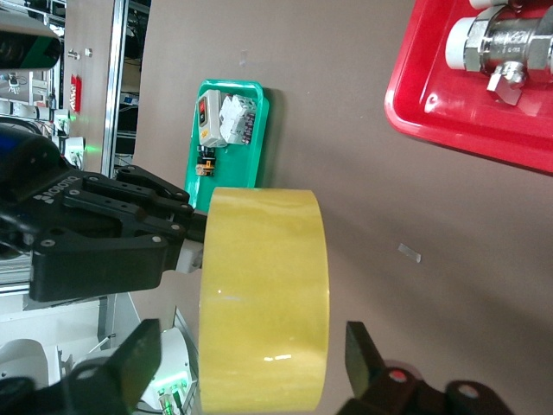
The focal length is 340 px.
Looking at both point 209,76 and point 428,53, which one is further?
point 209,76

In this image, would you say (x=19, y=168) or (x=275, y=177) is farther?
(x=275, y=177)

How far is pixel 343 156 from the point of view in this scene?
43.9 cm

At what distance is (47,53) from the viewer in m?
0.204

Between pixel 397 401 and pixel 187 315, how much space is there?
833 millimetres

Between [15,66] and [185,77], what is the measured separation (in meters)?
0.738

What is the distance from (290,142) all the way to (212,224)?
1.322 feet

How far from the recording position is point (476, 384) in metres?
0.099

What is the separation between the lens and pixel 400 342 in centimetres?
37.0

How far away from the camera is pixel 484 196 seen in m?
0.303

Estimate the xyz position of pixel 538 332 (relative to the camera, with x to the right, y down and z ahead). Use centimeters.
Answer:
(21.2, 10.1, 27.0)

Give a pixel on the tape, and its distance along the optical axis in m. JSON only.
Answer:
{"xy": [264, 284], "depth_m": 0.131}

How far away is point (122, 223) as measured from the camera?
0.596ft

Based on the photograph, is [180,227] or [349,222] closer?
[180,227]

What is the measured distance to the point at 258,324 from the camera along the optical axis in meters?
0.128

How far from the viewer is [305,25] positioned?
50.0 centimetres

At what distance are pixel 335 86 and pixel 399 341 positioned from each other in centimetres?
32.9

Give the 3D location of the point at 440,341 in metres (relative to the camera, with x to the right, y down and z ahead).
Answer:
(0.163, 0.133, 0.334)
